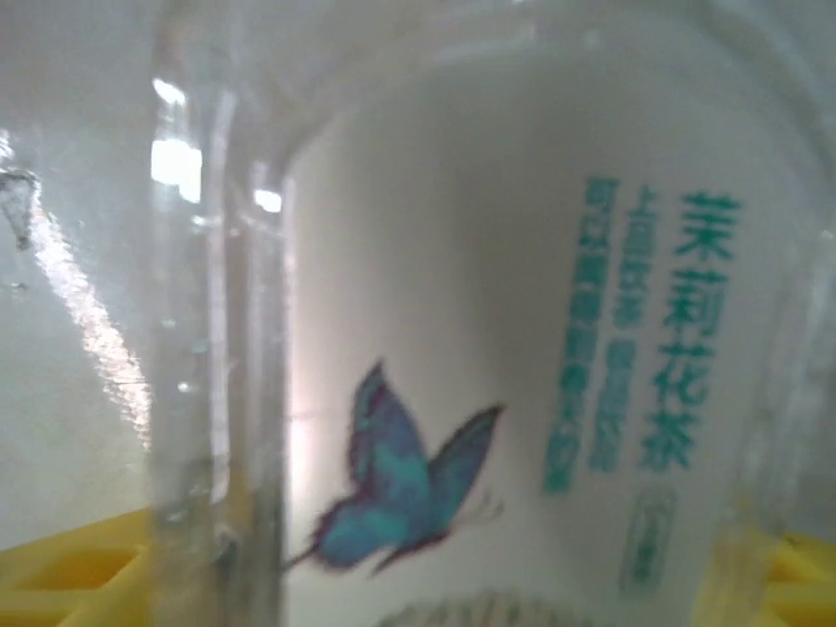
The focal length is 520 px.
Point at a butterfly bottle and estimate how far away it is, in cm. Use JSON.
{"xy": [480, 247], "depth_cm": 7.5}
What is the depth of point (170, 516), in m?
0.083
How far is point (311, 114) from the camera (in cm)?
7.9
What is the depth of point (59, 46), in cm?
7.7
